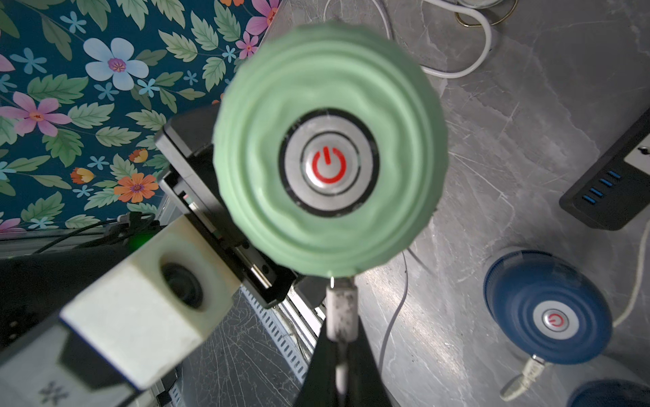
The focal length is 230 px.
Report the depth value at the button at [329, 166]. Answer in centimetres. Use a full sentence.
Looking through the camera, the button at [329, 166] is about 6.6 cm away.
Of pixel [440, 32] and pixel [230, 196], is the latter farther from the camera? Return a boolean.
false
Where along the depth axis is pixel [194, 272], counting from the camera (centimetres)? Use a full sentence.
Measured from the camera, pixel [194, 272] is 8.3 cm away.
